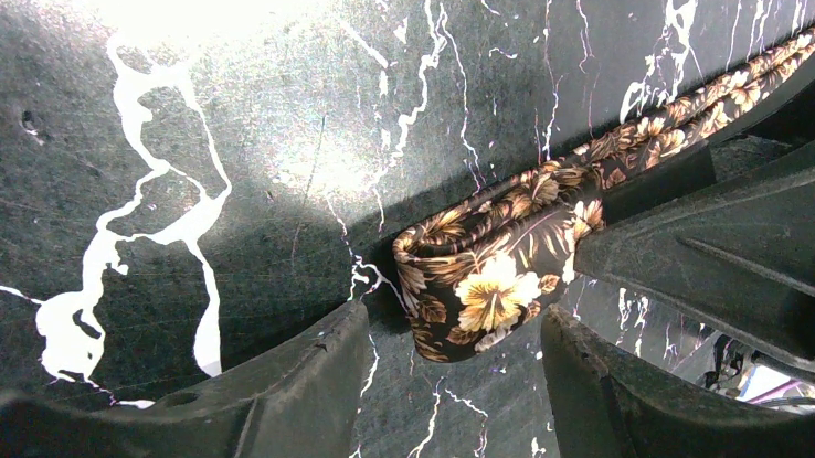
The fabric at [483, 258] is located 0.021 metres from the end effector's fingertips.
